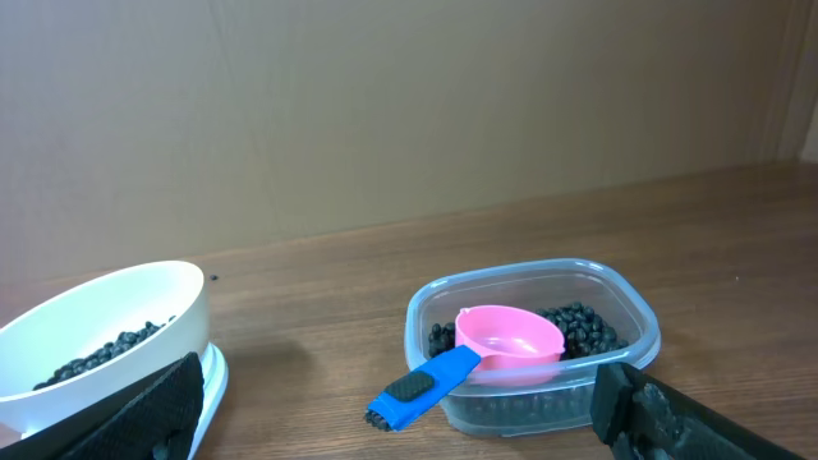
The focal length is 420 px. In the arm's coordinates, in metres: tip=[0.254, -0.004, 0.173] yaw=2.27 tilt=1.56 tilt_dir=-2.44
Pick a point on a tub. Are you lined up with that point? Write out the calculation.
Tub: pixel (513, 409)
Where the gripper would land if lowered vertically: below the picture
Gap right in the picture ≈ 0.041 m
Gap up in the picture ≈ 0.112 m
Picture right, in the arm's axes = (cos(yaw), sin(yaw)) = (cos(2.27), sin(2.27)) = (-0.644, 0.765)
Picture up, in the arm's axes = (-sin(yaw), cos(yaw)) = (-0.765, -0.644)
Move = gap right × picture right + gap up × picture up = 0.041 × (-0.644, 0.765) + 0.112 × (-0.765, -0.644) = (-0.112, -0.041) m
New position = tip + move = (0.254, -0.004) + (-0.112, -0.041) = (0.142, -0.045) m
Distance to move = √((-0.112)² + (-0.041)²) = 0.119 m
Lined up (within 0.02 m)? 0.119 ≥ 0.02, so no
